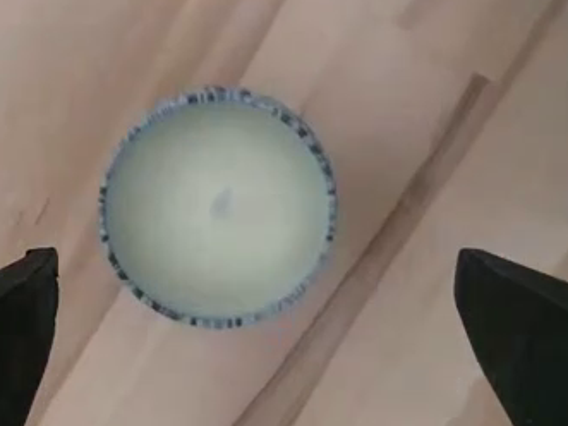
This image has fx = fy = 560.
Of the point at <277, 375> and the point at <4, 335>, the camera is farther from the point at <277, 375>.
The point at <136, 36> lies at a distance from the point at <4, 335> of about 10.6 cm.
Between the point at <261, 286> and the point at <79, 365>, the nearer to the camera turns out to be the point at <261, 286>.
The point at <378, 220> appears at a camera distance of 17.6 cm.
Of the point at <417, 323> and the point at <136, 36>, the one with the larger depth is the point at <417, 323>.
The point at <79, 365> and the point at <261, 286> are 7.5 cm apart.
